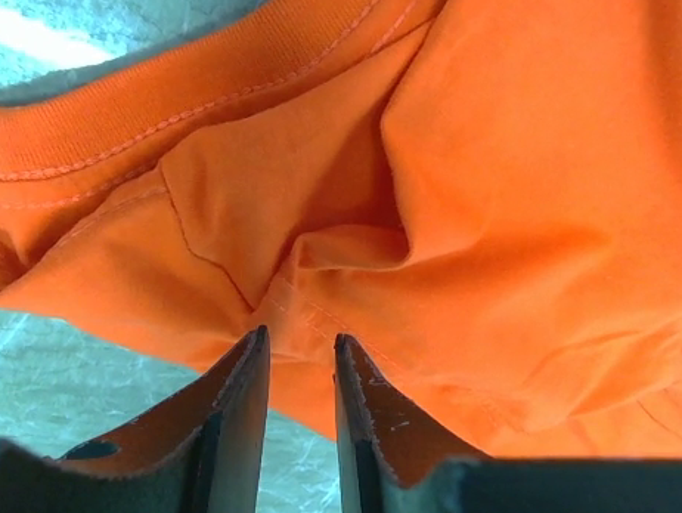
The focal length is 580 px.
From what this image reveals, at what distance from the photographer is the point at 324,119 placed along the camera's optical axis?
151 millimetres

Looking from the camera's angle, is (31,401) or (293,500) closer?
(31,401)

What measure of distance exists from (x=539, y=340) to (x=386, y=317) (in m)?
0.06

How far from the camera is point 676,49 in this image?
15.0 cm

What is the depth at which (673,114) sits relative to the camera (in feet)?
0.53

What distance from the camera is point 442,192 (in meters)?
0.17

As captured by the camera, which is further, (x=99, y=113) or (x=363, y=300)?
(x=363, y=300)

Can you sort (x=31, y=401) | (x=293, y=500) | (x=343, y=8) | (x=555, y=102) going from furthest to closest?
(x=293, y=500) > (x=31, y=401) > (x=555, y=102) > (x=343, y=8)

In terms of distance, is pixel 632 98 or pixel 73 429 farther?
pixel 73 429

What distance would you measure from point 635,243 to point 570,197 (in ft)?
0.10

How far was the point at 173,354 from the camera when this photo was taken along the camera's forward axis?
17.1 cm

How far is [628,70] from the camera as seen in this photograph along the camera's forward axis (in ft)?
0.52

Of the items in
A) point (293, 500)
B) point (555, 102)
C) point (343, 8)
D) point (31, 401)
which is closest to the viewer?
point (343, 8)

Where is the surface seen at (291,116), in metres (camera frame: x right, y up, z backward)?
(-0.013, 0.036, -0.149)

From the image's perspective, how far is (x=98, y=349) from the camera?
0.20m

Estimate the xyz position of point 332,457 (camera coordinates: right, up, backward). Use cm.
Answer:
(-0.4, -9.1, -25.8)

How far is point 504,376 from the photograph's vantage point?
7.77 inches

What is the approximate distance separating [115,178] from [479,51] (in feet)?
0.32

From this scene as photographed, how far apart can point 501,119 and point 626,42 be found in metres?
0.04

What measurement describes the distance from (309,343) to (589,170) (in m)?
0.10

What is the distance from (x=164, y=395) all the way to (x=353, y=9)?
0.491 feet

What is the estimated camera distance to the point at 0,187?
0.14 metres

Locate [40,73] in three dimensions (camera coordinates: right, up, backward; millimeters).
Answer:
(-74, 45, -141)
